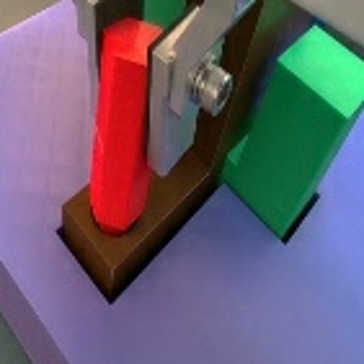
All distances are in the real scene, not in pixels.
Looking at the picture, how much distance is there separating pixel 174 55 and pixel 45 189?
0.275 ft

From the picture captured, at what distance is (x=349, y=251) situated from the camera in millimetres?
195

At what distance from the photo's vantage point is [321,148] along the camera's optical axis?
0.161 m

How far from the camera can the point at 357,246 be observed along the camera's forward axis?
0.198 metres

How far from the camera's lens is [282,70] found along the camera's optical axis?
0.159 meters

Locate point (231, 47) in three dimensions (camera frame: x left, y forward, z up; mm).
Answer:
(-17, 152, 36)

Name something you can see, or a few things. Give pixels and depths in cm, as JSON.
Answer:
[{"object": "purple board", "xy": [29, 137], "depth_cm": 18.3}]

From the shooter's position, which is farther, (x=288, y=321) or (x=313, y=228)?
(x=313, y=228)

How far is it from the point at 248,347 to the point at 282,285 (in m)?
0.029

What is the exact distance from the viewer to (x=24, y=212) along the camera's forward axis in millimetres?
162

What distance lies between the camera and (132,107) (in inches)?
5.19

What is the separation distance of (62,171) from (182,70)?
0.083 m

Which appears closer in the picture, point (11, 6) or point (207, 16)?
point (207, 16)

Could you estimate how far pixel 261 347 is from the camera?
0.160 metres

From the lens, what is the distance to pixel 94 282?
163 mm

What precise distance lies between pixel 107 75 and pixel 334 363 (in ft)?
0.392

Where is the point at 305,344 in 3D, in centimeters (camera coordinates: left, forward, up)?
(-4.8, 16.5, -4.8)

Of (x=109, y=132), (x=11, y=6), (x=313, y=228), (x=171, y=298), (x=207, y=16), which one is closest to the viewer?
(x=207, y=16)
